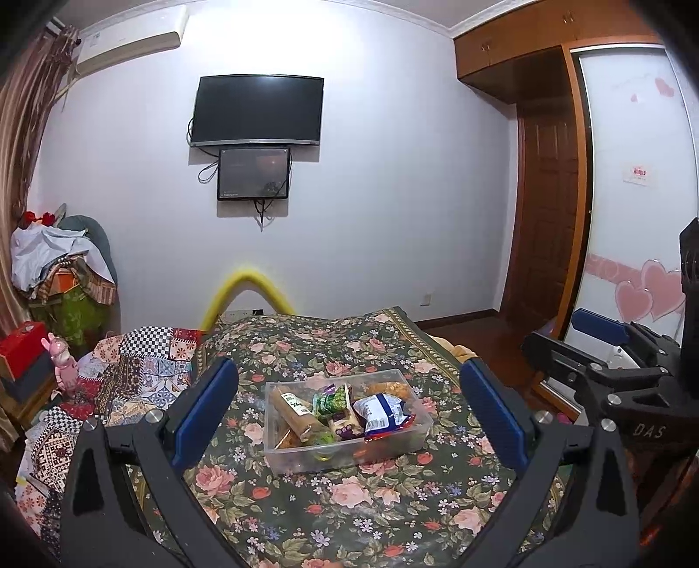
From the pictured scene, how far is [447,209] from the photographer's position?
72.08 inches

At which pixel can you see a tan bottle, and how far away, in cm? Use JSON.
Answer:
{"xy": [297, 413], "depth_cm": 34.7}

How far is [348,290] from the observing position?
5.762 ft

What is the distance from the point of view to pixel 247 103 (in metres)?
1.141

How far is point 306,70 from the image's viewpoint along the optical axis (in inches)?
48.33

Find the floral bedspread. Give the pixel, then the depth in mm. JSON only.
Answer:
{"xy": [350, 503], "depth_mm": 278}

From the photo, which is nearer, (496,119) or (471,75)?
(471,75)

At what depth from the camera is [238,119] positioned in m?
1.156

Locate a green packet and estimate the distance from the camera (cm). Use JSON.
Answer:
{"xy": [332, 400], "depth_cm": 38.9}

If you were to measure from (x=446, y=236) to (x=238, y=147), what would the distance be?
1.531m

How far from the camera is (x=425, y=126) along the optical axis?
1.580 m

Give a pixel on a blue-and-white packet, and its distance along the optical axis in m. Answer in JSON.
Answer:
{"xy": [382, 413], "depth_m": 0.362}

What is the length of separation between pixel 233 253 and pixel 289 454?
4.383 feet

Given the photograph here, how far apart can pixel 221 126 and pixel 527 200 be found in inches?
90.43

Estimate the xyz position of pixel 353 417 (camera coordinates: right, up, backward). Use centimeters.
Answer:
(0.5, -21.0, -37.9)

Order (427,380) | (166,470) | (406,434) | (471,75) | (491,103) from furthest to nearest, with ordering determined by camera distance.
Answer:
(491,103), (471,75), (427,380), (406,434), (166,470)

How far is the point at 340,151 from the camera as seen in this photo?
1466 mm

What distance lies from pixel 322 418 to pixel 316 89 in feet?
5.156

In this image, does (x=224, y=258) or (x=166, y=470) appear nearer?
(x=166, y=470)

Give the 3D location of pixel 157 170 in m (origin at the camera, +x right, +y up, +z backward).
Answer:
(-1.093, 0.637, -1.134)

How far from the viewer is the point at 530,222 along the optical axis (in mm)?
1834

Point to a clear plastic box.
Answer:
(306, 459)
